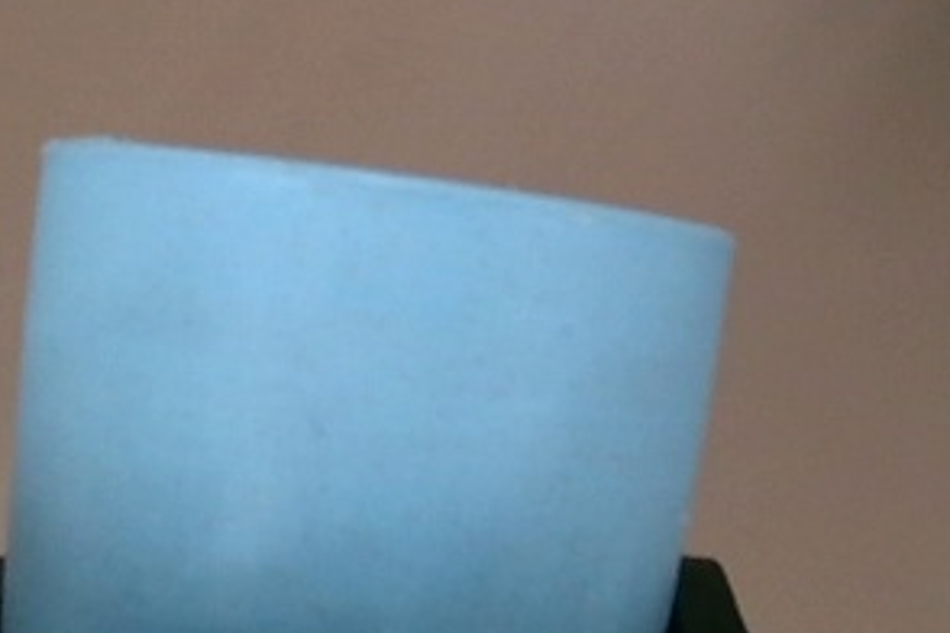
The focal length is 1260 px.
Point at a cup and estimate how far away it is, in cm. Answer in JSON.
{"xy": [363, 431], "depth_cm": 10.9}
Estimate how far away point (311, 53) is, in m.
0.51
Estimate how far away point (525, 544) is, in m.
0.11
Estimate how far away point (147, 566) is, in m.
0.11
